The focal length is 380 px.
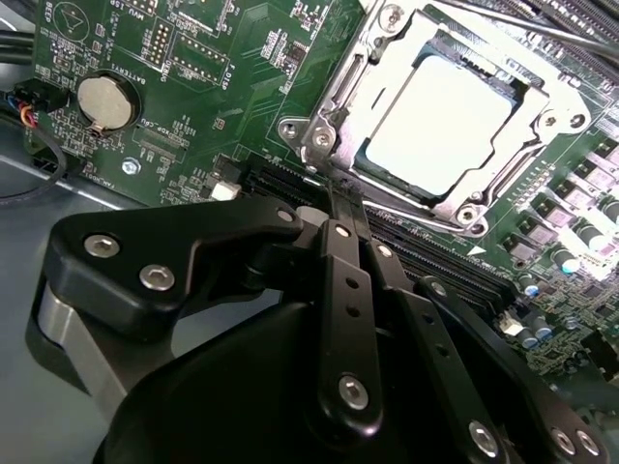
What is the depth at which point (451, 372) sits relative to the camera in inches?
3.06

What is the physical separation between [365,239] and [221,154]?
7.1 centimetres

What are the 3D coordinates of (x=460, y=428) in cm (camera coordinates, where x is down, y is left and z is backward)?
(3.4, -2.6, -6.5)

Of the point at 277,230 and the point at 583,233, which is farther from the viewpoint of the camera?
the point at 583,233

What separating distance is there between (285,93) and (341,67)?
0.076ft

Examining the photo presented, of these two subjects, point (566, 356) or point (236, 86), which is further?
point (566, 356)

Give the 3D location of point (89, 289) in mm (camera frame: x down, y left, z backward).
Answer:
(11, 39, -67)

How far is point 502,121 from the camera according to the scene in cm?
13.8

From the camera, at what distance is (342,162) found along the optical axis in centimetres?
15.0

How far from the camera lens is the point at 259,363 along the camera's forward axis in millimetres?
70

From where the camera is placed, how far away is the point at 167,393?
0.192 feet

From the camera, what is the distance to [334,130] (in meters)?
0.144

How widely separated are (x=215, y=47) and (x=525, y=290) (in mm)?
171

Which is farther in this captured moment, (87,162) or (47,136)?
(87,162)

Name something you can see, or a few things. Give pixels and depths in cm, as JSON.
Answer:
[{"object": "cpu cover", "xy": [341, 93], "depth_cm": 13.7}, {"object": "thin metal lever rod", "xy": [528, 26], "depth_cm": 12.6}, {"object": "coin battery", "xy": [103, 102], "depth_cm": 14.2}]

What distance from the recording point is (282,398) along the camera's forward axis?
0.066 meters

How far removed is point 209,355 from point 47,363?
1.50 inches

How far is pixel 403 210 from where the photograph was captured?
0.165m
